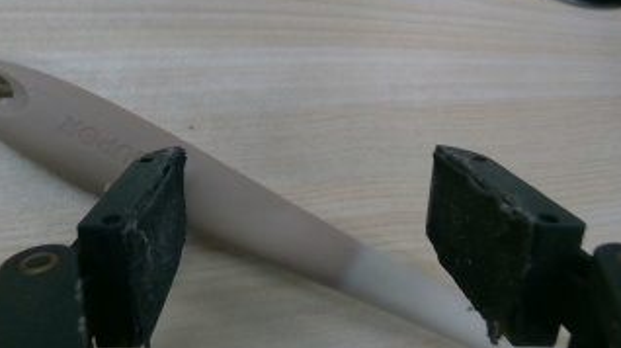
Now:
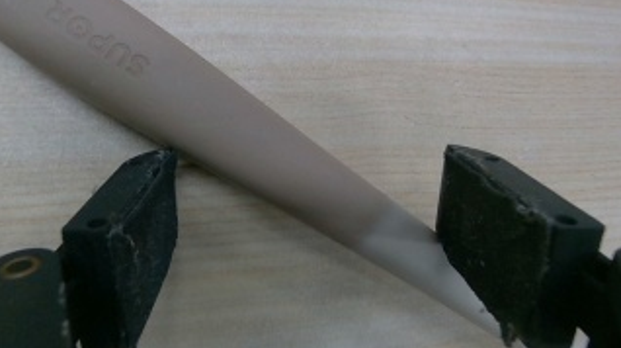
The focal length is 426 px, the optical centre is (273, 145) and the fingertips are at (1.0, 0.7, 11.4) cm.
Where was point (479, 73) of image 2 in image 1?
[436, 110]
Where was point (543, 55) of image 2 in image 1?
[486, 93]
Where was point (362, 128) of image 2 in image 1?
[344, 161]
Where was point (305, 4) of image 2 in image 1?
[291, 63]
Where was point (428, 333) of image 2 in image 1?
[409, 342]
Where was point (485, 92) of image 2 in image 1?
[442, 126]
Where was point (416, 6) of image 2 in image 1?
[381, 59]
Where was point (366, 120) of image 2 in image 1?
[347, 154]
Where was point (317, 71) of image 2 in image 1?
[304, 116]
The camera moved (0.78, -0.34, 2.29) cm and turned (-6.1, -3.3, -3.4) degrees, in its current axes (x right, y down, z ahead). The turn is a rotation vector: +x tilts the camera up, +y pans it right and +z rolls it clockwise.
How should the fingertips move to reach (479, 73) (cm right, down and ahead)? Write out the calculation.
Match in image 1: (436, 110)
Lens distortion: small
Corrected for the turn = (436, 110) rotated by (6.1, 3.3, 3.4) degrees = (471, 73)
Parallax in x = 471 − 479 = -8 px, too small to triangulate
Estimated depth ≈ 13.5 cm
Right of the camera = (x − centre x) × depth / focal length = (479 − 273) × 13.5 / 426 = 6.5 cm
Down from the camera = (y − centre y) × depth / focal length = (73 − 145) × 13.5 / 426 = -2.3 cm
From the fingertips = (right, down, depth) − fingertips = (6.5, -2.3, 13.5) − (1.0, 0.7, 11.4) = (5.5, -3.0, 2.1) cm
Would the fingertips close on that exact spot? no
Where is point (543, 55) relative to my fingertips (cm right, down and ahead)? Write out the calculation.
Match in image 1: (486, 93)
Lens distortion: small
Corrected for the turn = (486, 93) rotated by (6.1, 3.3, 3.4) degrees = (526, 58)
Parallax in x = 526 − 543 = -17 px
Pixels from centre = 526 − 273 = 253 px
Depth = (focal length × move right − pixels from centre × move ahead) / parallax = (426 × 0.78 − 253 × 2.29) / (-17) = (332.28 − 579.37) / (-17) = -247.09 / (-17) = 14.5 cm
Right of the camera = (x − centre x) × depth / focal length = (543 − 273) × 14.5 / 426 = 9.2 cm
Down from the camera = (y − centre y) × depth / focal length = (55 − 145) × 14.5 / 426 = -3.1 cm
From the fingertips = (right, down, depth) − fingertips = (9.2, -3.1, 14.5) − (1.0, 0.7, 11.4) = (8.2, -3.8, 3.1) cm
Would the fingertips close on that exact spot? no
